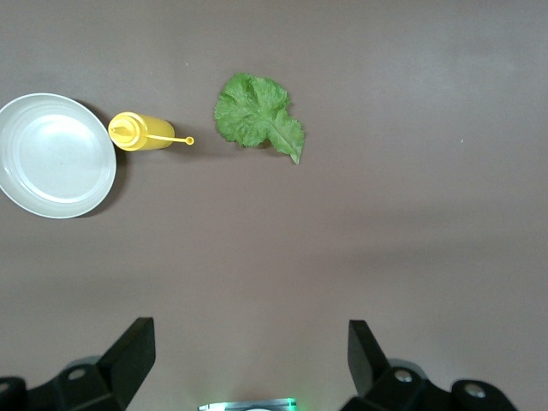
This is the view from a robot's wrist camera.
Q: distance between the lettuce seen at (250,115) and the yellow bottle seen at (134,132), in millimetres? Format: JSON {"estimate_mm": 196}
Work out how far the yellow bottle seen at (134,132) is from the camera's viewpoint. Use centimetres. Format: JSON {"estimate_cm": 40.0}
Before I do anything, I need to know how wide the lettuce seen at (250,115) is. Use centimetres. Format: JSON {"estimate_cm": 14.2}
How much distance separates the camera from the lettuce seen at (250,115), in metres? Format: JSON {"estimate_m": 0.534}
